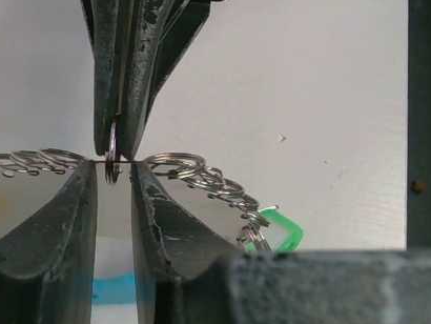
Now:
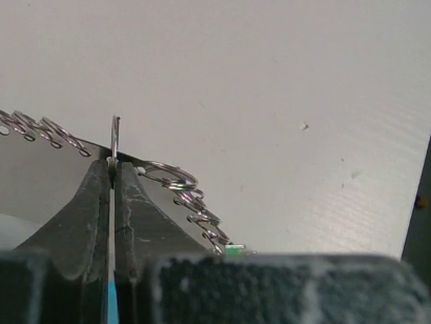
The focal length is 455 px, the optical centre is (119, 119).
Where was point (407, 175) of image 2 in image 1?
[393, 162]
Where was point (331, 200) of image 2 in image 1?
[323, 204]
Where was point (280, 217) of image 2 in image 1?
[276, 231]
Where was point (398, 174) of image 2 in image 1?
[384, 163]
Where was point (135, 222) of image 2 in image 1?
on the gripper
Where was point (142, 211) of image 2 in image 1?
on the gripper
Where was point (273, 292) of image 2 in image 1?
on the gripper
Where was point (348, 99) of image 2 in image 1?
[318, 103]
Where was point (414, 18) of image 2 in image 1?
[366, 13]
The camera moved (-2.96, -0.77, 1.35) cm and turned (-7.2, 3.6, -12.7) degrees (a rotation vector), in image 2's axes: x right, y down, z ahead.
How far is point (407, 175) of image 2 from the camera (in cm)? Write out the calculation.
Match in image 1: (393, 162)
Lens distortion: small
With the camera's turn undone = (393, 162) rotated by (7.2, -3.6, 12.7) degrees = (344, 158)
Disparity in x = 344 - 407 = -63 px
Pixels from centre = 344 - 119 = 225 px
Depth = (focal length · move right - pixels from centre · move ahead) / disparity = (455 · (-2.96) - 225 · 1.35) / (-63) = (-1346.8 - 303.75) / (-63) = -1650.55 / (-63) = 26.2 cm
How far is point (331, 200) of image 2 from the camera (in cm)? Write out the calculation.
Match in image 1: (323, 204)
Lens distortion: small
With the camera's turn undone = (323, 204) rotated by (7.2, -3.6, 12.7) degrees = (270, 183)
Disparity in x = 270 - 331 = -61 px
Pixels from centre = 270 - 119 = 151 px
Depth = (focal length · move right - pixels from centre · move ahead) / disparity = (455 · (-2.96) - 151 · 1.35) / (-61) = (-1346.8 - 203.85) / (-61) = -1550.65 / (-61) = 25.4 cm
